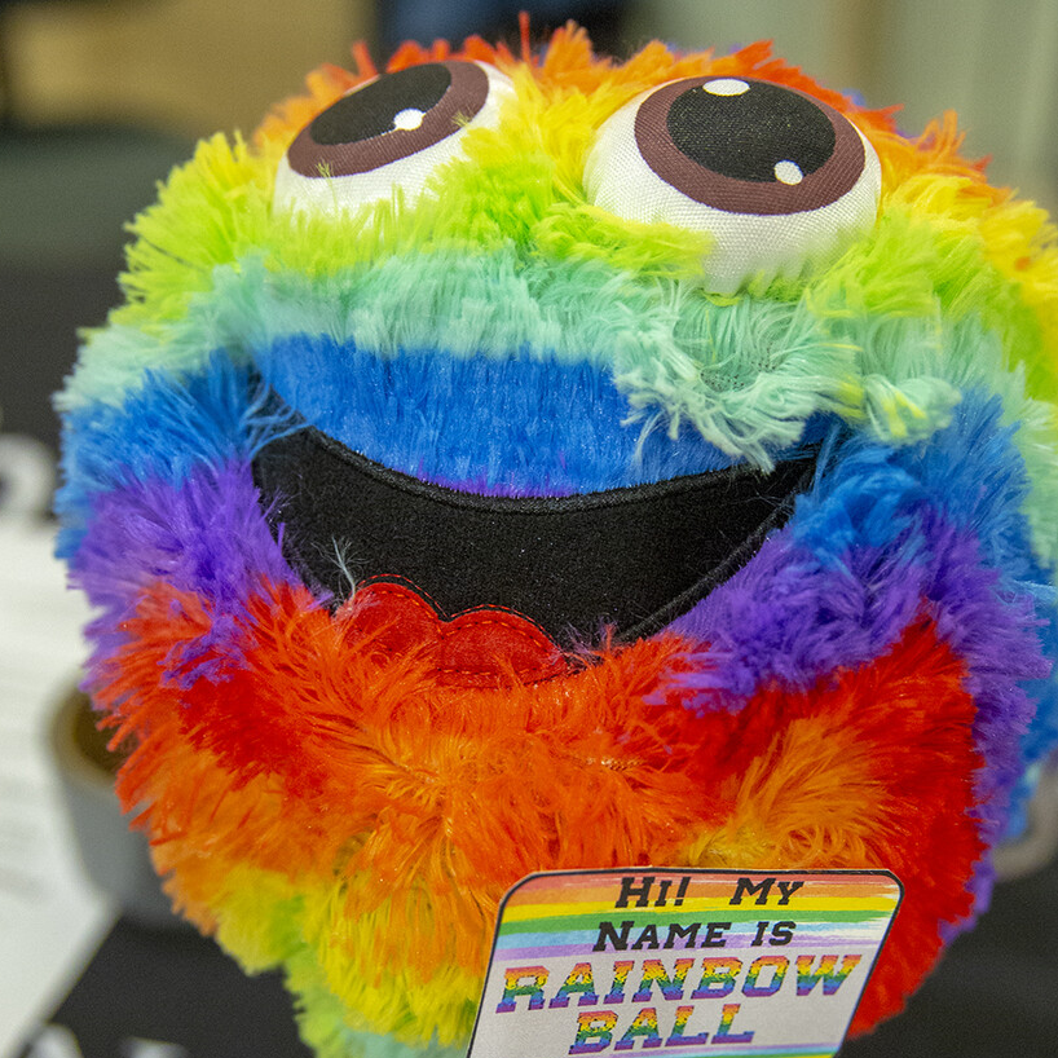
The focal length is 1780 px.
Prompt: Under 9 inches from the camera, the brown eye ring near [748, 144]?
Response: no

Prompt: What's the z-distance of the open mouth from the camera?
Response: The open mouth sits about 13.8 inches away.

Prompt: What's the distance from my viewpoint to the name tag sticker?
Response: 14.1 inches.

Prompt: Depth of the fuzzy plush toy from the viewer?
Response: It's 13.7 inches away.

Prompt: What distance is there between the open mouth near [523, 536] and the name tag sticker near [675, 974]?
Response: About 3.7 inches.

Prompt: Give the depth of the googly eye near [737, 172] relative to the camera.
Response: That's 13.3 inches.

